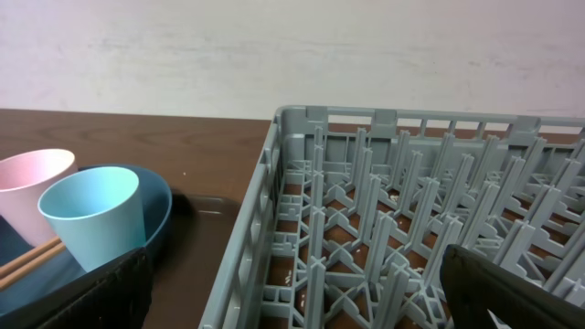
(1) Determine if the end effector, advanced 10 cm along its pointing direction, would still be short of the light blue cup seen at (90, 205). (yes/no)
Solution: Yes.
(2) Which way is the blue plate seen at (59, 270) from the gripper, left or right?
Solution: left
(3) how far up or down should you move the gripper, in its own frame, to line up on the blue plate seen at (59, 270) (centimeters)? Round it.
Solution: 14 down
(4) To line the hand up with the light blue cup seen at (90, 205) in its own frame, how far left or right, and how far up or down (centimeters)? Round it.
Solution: 19 to the left and 8 down
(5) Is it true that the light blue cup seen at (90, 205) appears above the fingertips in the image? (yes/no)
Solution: Yes.
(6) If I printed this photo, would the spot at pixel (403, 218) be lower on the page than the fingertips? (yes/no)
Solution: No.
